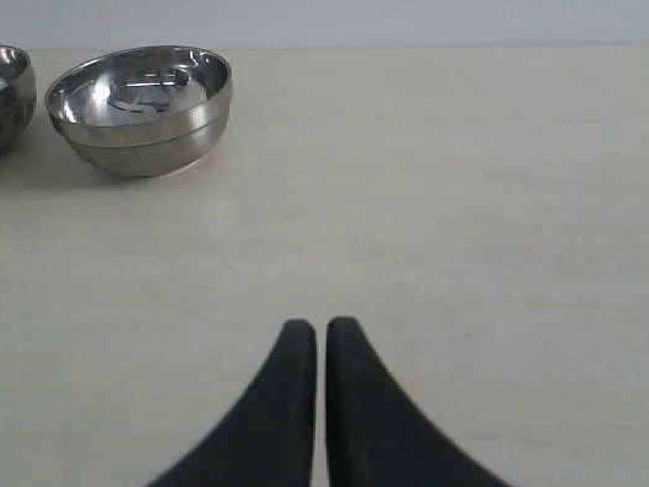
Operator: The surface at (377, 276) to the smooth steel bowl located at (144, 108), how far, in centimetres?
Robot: 24.9 cm.
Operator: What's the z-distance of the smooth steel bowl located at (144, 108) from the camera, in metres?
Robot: 0.490 m.
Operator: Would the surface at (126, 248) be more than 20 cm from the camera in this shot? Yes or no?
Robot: Yes.
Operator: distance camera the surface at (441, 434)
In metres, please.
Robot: 0.078 m.
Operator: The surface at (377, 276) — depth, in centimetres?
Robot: 37.9 cm.
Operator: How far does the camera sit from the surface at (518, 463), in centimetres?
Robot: 28.5 cm.
